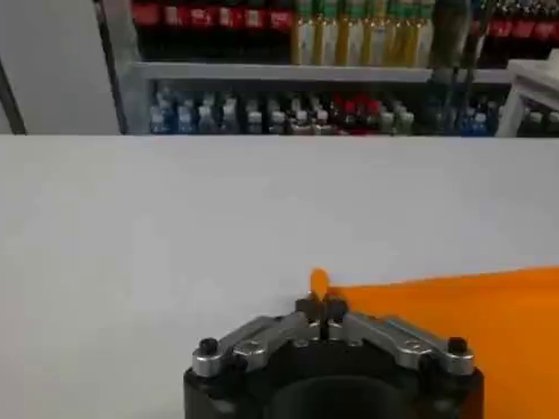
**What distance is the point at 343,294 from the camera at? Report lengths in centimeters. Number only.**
23.9

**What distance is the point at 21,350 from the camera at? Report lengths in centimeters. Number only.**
20.4

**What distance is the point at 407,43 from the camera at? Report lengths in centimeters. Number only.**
111.9

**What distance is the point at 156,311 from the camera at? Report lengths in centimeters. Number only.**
22.8

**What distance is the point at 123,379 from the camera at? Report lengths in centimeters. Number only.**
18.9

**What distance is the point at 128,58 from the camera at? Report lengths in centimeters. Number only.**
105.6

